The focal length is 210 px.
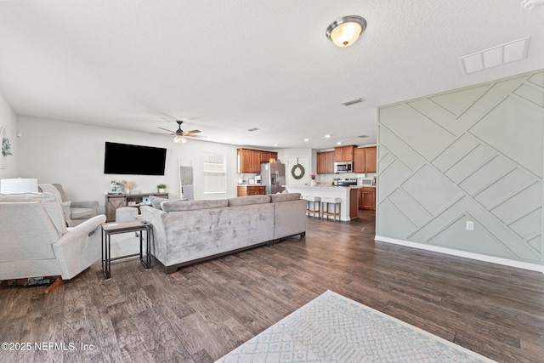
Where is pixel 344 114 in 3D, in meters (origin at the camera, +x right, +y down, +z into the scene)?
(1.54, -1.42, 4.43)

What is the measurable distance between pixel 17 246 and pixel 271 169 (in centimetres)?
710

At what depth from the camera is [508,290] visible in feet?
7.27

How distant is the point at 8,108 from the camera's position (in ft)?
12.8

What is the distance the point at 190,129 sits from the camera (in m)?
5.72

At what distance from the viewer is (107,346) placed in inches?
56.4

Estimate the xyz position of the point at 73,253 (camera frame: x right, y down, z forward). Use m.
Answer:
(-2.15, 0.78, 2.27)

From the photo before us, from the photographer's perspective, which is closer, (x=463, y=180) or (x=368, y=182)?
(x=463, y=180)

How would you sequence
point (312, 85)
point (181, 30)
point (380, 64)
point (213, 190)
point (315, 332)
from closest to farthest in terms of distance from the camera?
point (315, 332), point (181, 30), point (380, 64), point (312, 85), point (213, 190)

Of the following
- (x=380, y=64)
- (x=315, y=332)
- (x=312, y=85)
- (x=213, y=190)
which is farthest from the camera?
(x=213, y=190)

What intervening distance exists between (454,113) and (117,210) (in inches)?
256

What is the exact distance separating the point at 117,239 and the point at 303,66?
436 centimetres

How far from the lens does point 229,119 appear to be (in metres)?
4.80

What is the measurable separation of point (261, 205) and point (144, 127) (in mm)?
4109

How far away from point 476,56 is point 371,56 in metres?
1.16

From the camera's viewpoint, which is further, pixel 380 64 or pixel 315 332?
pixel 380 64

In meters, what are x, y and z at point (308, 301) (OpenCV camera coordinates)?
(0.34, 1.14, 2.00)

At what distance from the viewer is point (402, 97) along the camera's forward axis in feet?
11.5

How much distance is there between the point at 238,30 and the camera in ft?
6.37

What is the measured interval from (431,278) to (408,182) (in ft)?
5.67

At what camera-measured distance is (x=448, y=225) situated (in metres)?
3.30

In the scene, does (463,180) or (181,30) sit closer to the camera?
(181,30)

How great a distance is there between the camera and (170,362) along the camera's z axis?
131cm
